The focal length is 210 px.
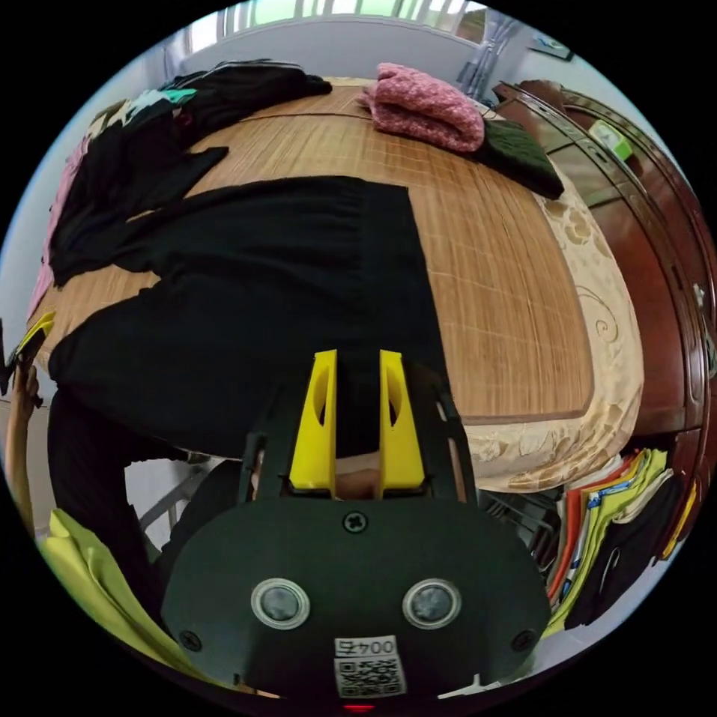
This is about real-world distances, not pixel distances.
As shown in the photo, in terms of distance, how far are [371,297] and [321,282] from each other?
0.063 m

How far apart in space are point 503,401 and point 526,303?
0.188 m

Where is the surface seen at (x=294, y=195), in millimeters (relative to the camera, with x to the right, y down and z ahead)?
(-105, -266, 273)

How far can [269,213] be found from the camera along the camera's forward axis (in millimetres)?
260

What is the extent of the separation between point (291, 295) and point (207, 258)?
14.9 centimetres

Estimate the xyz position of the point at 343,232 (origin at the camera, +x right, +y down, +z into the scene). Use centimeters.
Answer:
(-2.1, -17.7, 26.3)

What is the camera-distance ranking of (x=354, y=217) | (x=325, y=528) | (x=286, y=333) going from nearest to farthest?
(x=325, y=528) < (x=286, y=333) < (x=354, y=217)

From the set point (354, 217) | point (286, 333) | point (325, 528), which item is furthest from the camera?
point (354, 217)

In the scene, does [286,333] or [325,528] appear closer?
[325,528]

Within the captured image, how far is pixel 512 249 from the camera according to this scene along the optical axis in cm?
31.9

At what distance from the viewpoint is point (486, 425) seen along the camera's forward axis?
24.3cm

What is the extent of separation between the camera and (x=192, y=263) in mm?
229

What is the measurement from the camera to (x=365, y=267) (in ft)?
0.833

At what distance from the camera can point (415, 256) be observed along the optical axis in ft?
0.905

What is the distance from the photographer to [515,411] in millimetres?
251

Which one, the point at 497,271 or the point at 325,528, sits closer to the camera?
the point at 325,528

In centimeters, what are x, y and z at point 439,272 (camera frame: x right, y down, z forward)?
(11.9, -12.7, 27.9)

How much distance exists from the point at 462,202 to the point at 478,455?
467 mm

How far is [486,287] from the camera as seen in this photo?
287mm

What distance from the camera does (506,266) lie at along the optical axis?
1.001 feet

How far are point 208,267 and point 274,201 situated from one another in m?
0.151

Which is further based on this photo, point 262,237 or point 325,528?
point 262,237

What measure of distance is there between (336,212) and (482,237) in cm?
27.0
